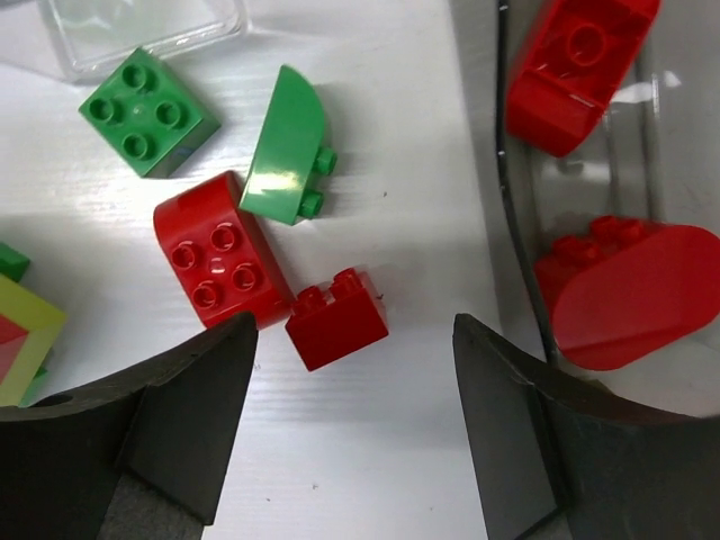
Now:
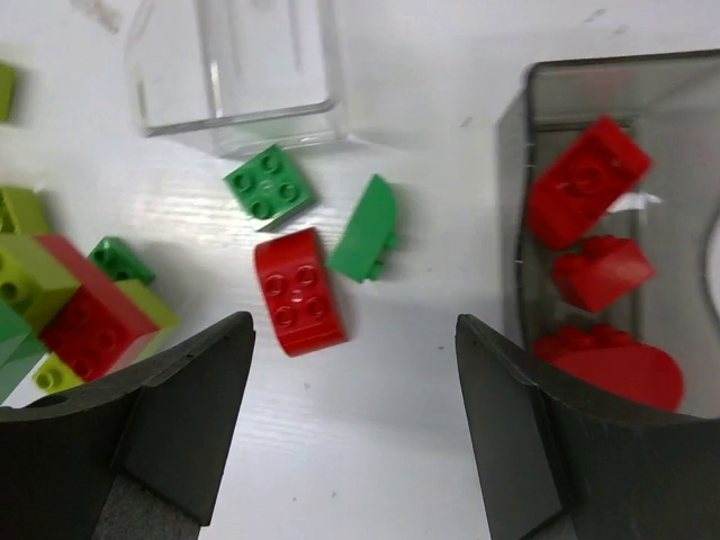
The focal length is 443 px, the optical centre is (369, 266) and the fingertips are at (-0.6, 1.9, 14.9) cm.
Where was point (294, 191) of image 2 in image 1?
[179, 113]
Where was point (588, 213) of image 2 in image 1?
[589, 92]
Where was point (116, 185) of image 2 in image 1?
out of view
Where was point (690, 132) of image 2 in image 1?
out of view
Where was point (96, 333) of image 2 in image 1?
out of view
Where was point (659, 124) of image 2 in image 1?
out of view
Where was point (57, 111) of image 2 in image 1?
out of view
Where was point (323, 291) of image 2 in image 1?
[251, 255]
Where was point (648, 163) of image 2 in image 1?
[658, 2]
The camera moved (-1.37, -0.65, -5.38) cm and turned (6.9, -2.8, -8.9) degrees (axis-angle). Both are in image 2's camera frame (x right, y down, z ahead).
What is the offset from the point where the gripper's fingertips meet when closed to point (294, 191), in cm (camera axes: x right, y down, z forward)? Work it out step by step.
Same point in image 1: (179, 113)
Lens distortion: small
Without the rotation = (179, 113) rotated by (-6.9, 2.8, 8.9) degrees = (231, 148)
Parallax in x = 231 - 294 = -63 px
Pixels from centre = 231 - 369 = -138 px
Depth = (focal length × move right - pixels from centre × move ahead) / parallax = (443 × (-1.37) - (-138) × (-5.38)) / (-63) = (-606.91 - 742.44) / (-63) = -1349.35 / (-63) = 21.4 cm
Right of the camera = (x - centre x) × depth / focal length = (294 - 369) × 21.4 / 443 = -3.6 cm
Down from the camera = (y - centre y) × depth / focal length = (191 - 266) × 21.4 / 443 = -3.6 cm
From the fingertips = (right, down, depth) - fingertips = (-3.6, -3.6, 21.4) - (-0.6, 1.9, 14.9) = (-3.0, -5.5, 6.5) cm
Would closing now pinch that exact spot? no
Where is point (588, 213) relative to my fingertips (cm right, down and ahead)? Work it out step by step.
Same point in image 1: (589, 92)
Lens distortion: small
Without the rotation = (589, 92) rotated by (-6.9, 2.8, 8.9) degrees = (629, 184)
Parallax in x = 629 - 588 = 41 px
Pixels from centre = 629 - 369 = 260 px
Depth = (focal length × move right - pixels from centre × move ahead) / parallax = (443 × (-1.37) - 260 × (-5.38)) / 41 = (-606.91 - (-1398.8)) / 41 = 791.89 / 41 = 19.3 cm
Right of the camera = (x - centre x) × depth / focal length = (588 - 369) × 19.3 / 443 = 9.5 cm
Down from the camera = (y - centre y) × depth / focal length = (213 - 266) × 19.3 / 443 = -2.3 cm
From the fingertips = (right, down, depth) - fingertips = (9.5, -2.3, 19.3) - (-0.6, 1.9, 14.9) = (10.1, -4.2, 4.4) cm
Would closing now pinch that exact spot? no
